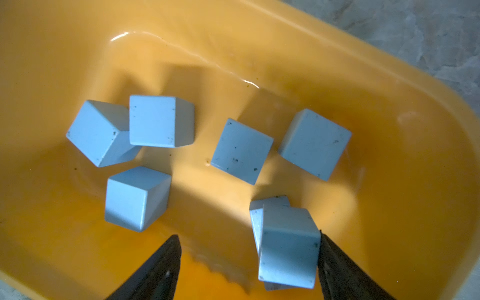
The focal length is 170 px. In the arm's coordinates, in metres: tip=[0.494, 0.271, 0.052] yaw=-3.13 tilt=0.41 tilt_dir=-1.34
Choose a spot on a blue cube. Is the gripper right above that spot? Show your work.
Blue cube: at (288, 247)
Spot straight below the gripper: (248, 223)
Gap right in the image: about 0.022 m
Gap up in the image: about 0.006 m (measured parallel to the ground, though from here the point appears below the landing spot)
Image right, in the arm's axes = (cos(yaw), sin(yaw)) = (cos(-3.13), sin(-3.13)) = (-1.000, -0.012)
Image up, in the arm's axes = (-sin(yaw), cos(yaw)) = (0.012, -1.000)
Move = gap right * image right + gap up * image up = 0.022 * (-1.000, -0.012) + 0.006 * (0.012, -1.000) = (-0.022, -0.006) m
Goal = tip + move = (0.494, 0.271) + (-0.022, -0.006) = (0.472, 0.265) m
Distance to move = sqrt((-0.022)^2 + (-0.006)^2) = 0.023 m
Lined up (within 0.02 m)? 0.023 >= 0.02, so no
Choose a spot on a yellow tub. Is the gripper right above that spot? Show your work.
Yellow tub: at (389, 77)
Spot straight below the gripper: (248, 223)
Gap right in the image: about 0.058 m
Gap up in the image: about 0.078 m
Image right, in the arm's axes = (cos(yaw), sin(yaw)) = (cos(-3.13), sin(-3.13)) = (-1.000, -0.012)
Image up, in the arm's axes = (-sin(yaw), cos(yaw)) = (0.012, -1.000)
Move = gap right * image right + gap up * image up = 0.058 * (-1.000, -0.012) + 0.078 * (0.012, -1.000) = (-0.057, -0.079) m
Goal = tip + move = (0.494, 0.271) + (-0.057, -0.079) = (0.437, 0.192) m
Distance to move = sqrt((-0.057)^2 + (-0.079)^2) = 0.097 m
Lined up (within 0.02 m)? 0.097 >= 0.02, so no
